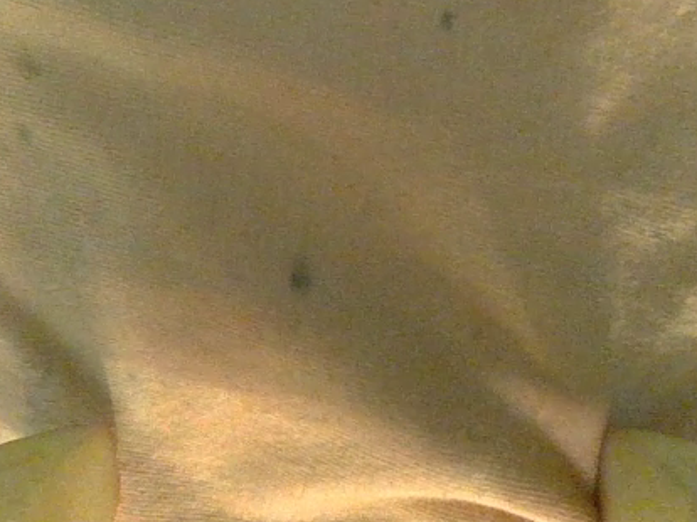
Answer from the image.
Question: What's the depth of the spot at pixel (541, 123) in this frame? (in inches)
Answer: 3.2 inches

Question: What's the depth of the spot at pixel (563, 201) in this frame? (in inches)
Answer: 3.3 inches

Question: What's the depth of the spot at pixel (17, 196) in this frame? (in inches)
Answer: 3.6 inches

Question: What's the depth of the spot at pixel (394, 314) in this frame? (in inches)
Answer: 3.6 inches

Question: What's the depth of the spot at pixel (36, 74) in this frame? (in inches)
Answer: 3.3 inches

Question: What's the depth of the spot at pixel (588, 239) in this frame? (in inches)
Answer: 3.4 inches

